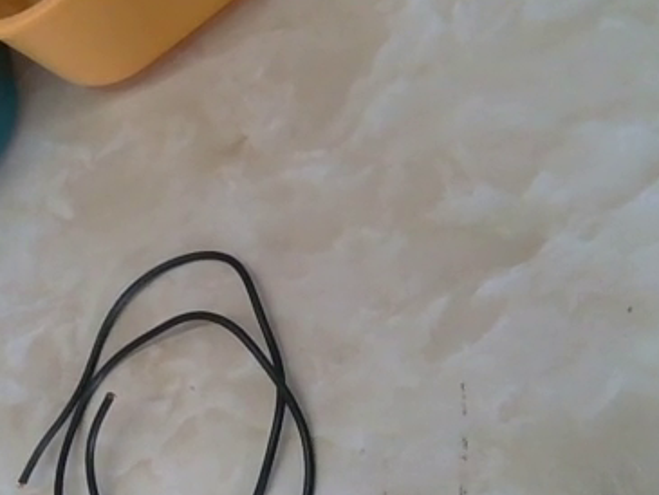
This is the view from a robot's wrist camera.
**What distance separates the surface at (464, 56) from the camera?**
0.258 metres

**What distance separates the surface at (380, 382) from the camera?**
0.230 metres

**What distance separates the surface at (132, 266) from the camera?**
0.281 metres

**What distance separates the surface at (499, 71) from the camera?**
0.251 metres

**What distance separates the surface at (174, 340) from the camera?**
0.263 metres

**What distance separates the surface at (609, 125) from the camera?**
0.232 metres

